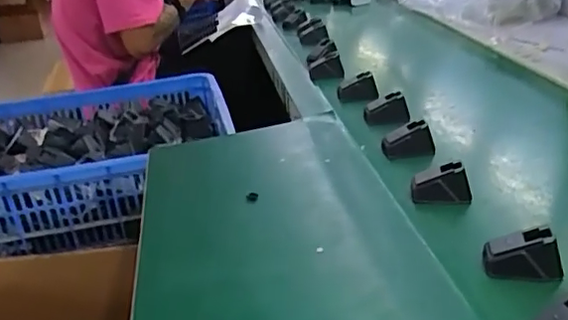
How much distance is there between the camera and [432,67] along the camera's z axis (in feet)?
4.526

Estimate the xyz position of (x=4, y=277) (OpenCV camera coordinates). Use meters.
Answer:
(-0.458, 0.193, 0.929)

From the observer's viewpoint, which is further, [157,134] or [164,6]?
[164,6]

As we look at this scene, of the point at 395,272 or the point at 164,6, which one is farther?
the point at 164,6

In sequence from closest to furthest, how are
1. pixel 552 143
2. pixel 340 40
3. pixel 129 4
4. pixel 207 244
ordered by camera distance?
pixel 207 244 → pixel 552 143 → pixel 129 4 → pixel 340 40

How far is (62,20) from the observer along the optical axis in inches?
60.26

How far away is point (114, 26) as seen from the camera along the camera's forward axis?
4.672ft

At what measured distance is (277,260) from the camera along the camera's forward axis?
1.905 feet

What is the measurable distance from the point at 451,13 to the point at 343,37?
1.399 feet

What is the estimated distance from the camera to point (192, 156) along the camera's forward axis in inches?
32.55

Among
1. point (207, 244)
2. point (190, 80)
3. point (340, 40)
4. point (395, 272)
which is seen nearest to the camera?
point (395, 272)

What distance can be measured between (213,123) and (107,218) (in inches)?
12.60

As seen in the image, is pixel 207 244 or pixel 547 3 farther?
pixel 547 3

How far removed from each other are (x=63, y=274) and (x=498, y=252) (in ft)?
2.272

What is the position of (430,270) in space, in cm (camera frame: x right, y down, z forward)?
(13.5, 10.2, 51.6)

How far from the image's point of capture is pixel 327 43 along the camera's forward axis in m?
1.163

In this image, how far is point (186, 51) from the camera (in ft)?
5.515

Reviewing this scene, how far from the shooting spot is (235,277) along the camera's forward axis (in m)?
0.557

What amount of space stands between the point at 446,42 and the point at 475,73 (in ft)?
0.379

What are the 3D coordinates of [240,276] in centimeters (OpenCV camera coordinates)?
(-4.3, 11.5, 55.8)

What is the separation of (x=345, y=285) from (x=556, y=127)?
548mm

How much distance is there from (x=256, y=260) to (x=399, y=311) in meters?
0.163

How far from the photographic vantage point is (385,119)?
878 mm
